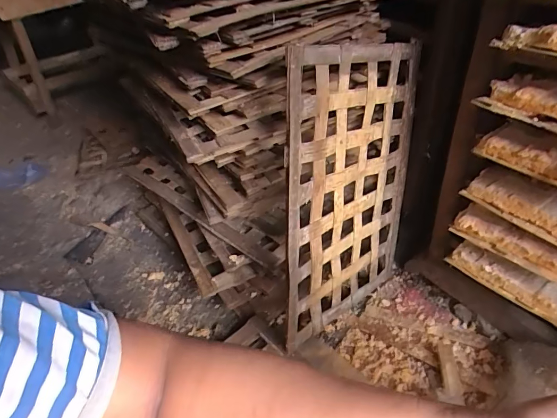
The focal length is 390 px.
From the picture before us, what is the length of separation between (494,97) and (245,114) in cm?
39.2

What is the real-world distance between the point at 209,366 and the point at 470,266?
616mm

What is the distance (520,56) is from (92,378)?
2.413ft

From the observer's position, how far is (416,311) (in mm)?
841

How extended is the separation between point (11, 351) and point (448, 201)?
77.8cm

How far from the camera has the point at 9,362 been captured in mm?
204

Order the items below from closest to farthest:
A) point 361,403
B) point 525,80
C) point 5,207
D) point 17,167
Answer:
point 361,403 → point 525,80 → point 5,207 → point 17,167

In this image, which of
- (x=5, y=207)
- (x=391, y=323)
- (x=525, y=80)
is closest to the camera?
(x=525, y=80)

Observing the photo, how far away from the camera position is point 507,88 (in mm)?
596

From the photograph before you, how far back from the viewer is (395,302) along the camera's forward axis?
0.865 meters

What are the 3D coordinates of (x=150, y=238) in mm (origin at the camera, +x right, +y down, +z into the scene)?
(-365, 84, 1103)

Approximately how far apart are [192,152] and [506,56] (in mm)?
538

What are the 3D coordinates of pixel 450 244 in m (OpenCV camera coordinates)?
(0.370, 0.076, 0.833)

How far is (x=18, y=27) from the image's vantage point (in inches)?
74.01

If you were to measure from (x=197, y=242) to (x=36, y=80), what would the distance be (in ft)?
5.713

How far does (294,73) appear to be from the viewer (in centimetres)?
53.6

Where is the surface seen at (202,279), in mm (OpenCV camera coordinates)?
(-162, 151, 833)

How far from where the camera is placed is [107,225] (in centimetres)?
113.3

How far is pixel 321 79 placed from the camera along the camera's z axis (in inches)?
23.22

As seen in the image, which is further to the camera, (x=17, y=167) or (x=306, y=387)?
(x=17, y=167)

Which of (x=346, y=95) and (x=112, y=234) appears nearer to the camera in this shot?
(x=346, y=95)

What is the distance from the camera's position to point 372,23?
2.378ft

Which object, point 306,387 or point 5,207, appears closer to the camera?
point 306,387
